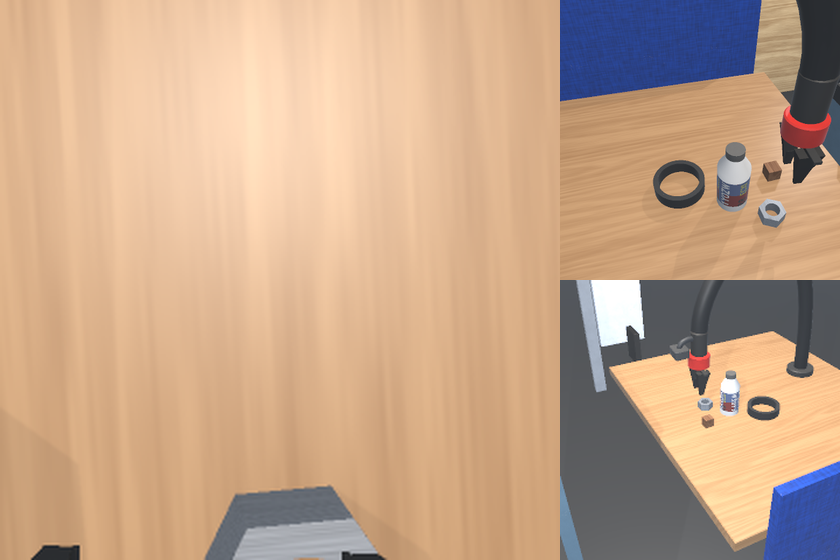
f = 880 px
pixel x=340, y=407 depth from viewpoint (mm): 208
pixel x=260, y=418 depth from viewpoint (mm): 205
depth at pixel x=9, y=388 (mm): 194
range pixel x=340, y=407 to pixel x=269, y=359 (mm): 20
